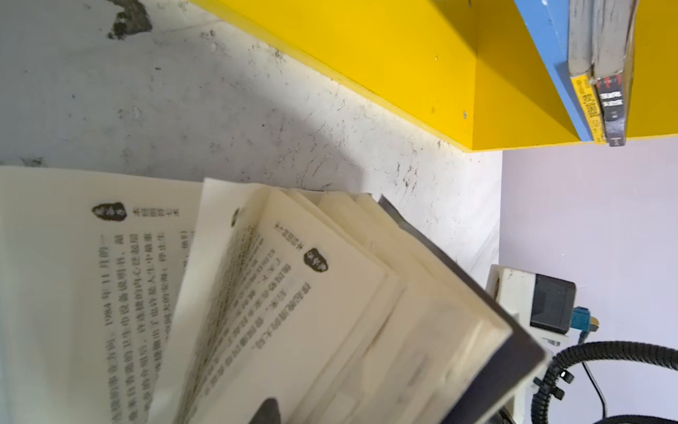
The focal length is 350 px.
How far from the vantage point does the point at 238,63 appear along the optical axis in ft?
0.664

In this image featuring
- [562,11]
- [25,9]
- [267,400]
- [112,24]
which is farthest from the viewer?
[562,11]

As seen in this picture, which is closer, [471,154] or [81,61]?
[81,61]

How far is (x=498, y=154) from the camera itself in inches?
22.77

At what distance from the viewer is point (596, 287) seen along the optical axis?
0.554 metres

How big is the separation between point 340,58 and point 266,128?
0.080 m

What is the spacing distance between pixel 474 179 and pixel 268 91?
36.2 centimetres

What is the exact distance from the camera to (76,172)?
0.477ft

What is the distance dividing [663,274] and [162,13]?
684mm

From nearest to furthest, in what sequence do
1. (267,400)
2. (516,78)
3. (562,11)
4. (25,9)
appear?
1. (267,400)
2. (25,9)
3. (562,11)
4. (516,78)

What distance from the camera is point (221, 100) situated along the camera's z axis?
194 millimetres

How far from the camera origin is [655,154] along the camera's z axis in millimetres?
508

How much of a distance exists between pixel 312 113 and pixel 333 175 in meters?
0.044

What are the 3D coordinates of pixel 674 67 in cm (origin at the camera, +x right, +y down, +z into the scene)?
(32.4, -13.0, 32.3)

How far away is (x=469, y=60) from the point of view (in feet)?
1.417

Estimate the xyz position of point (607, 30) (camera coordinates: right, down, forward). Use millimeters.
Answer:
(149, -93, 188)

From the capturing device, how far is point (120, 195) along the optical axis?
155 millimetres

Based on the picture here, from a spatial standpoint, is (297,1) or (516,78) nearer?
(297,1)

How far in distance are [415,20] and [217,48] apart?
0.694 ft

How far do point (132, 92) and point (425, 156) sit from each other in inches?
11.18

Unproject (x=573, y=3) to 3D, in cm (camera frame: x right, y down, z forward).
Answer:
(13.0, -10.8, 18.9)

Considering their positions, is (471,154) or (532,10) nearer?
(532,10)

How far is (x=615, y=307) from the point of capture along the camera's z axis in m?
0.538
